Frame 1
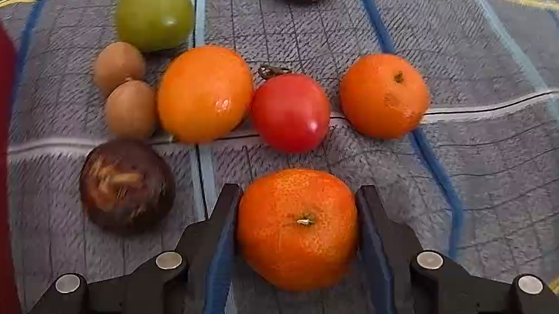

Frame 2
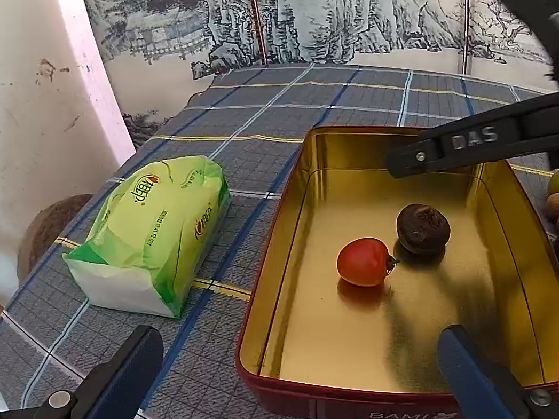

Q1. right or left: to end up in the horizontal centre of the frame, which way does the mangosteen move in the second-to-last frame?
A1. right

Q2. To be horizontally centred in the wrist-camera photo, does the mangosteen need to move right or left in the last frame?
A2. left

